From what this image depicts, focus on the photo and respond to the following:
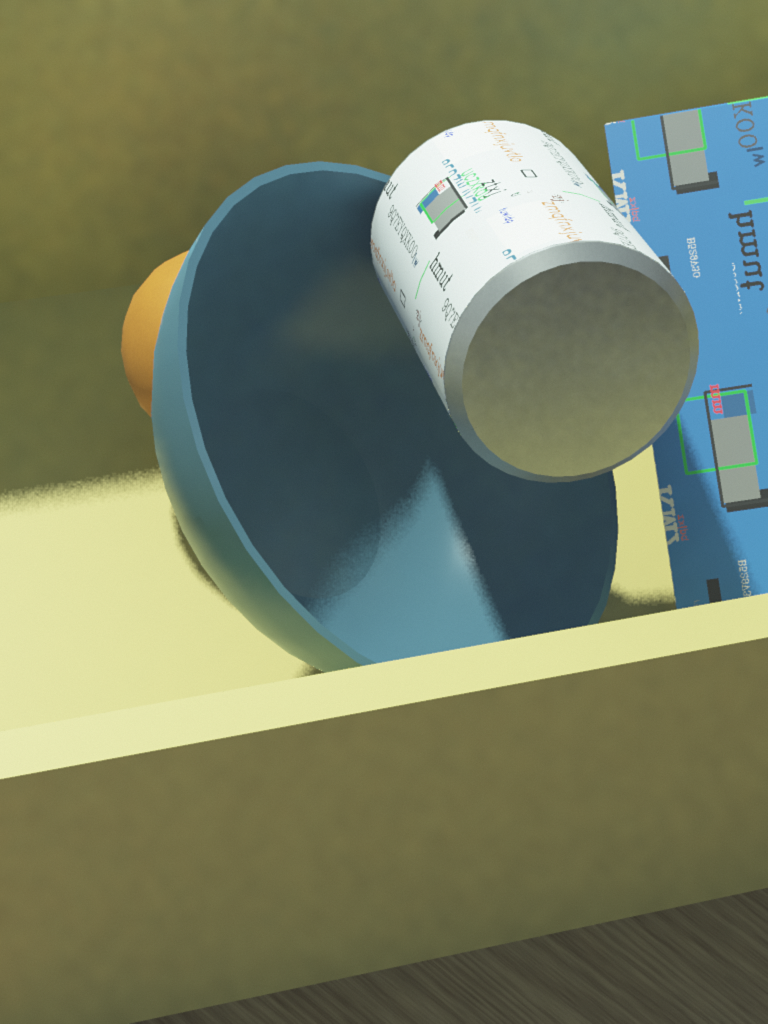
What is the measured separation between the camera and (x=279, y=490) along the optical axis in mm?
716

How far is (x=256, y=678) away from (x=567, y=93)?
24.8cm

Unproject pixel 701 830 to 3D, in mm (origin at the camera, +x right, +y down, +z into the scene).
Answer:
(96, 97, 690)

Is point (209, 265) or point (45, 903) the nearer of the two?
point (45, 903)

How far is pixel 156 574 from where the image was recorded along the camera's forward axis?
785 mm

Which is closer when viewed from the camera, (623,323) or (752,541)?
(623,323)

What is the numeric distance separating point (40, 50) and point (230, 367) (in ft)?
0.421

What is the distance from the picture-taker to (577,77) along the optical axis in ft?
2.722

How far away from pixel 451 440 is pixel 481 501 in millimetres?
23

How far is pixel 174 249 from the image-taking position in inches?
33.40

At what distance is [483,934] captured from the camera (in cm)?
71.1

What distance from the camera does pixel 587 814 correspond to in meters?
0.657

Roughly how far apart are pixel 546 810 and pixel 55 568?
0.219 m

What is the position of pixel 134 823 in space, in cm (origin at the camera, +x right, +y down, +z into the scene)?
(-6.4, 8.0, 58.6)

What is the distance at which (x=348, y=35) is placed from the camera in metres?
0.781

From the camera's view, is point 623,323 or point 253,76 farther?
point 253,76

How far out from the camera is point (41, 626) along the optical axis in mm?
768

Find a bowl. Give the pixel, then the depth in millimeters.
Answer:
(347, 449), 744 millimeters
